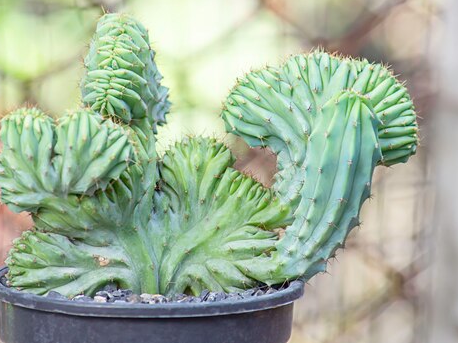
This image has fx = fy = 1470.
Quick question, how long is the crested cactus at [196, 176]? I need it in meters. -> 0.178
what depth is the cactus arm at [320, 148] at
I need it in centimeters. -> 60.6
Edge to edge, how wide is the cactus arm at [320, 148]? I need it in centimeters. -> 7.7
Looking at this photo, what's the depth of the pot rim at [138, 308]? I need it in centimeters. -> 57.9
